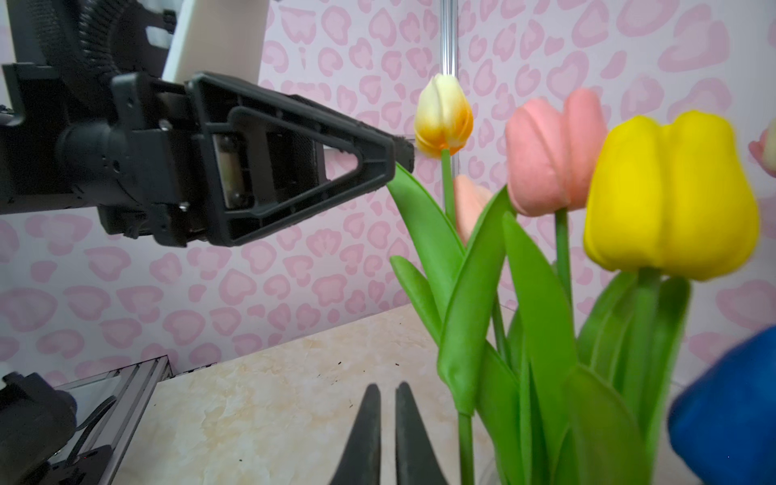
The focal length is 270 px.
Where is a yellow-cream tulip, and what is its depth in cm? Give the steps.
Location: (437, 112)
Opposite edges: (416, 112), (473, 122)
Size in pixels = sqrt((473 - 416)^2 + (122 - 112)^2) = 58 px
True size ≈ 2.9 cm
Depth = focal length * true size / size in pixels = 270 * 2.9 / 58 = 13.5 cm
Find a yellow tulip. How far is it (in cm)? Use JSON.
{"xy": [672, 204], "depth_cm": 6.4}
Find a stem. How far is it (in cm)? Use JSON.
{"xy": [464, 420], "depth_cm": 9.5}
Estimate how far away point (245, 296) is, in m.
0.611
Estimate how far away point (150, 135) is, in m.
0.102
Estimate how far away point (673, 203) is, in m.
0.064
